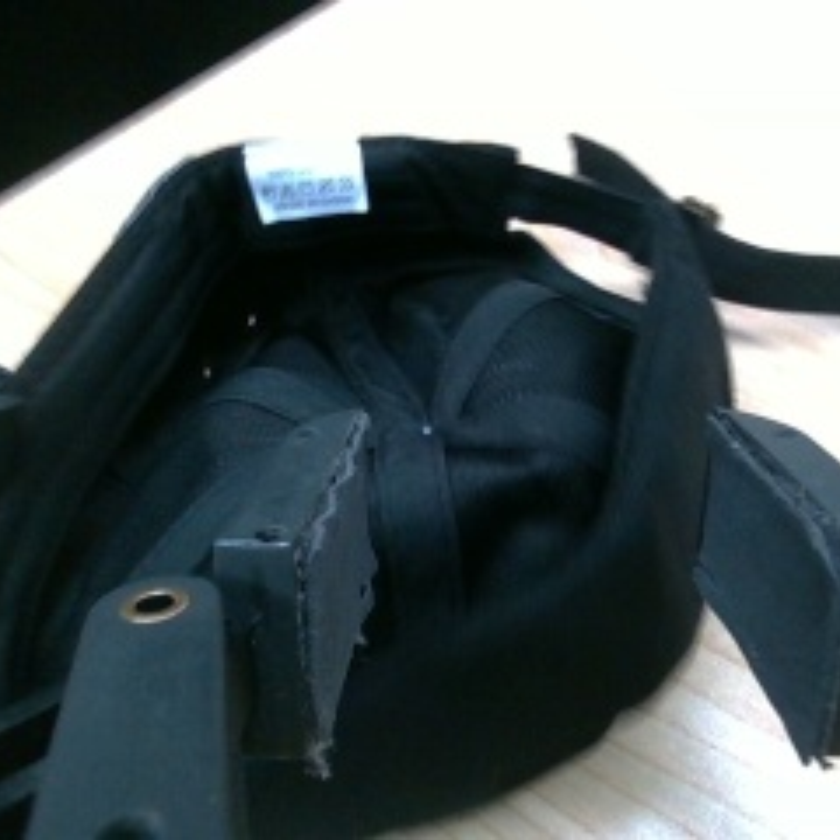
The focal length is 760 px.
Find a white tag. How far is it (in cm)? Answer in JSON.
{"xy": [306, 176], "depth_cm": 20.1}
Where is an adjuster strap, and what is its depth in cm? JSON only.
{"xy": [785, 264], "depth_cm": 21.2}
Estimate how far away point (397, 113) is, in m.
0.331
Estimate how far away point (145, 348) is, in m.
0.189
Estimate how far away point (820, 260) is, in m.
0.210
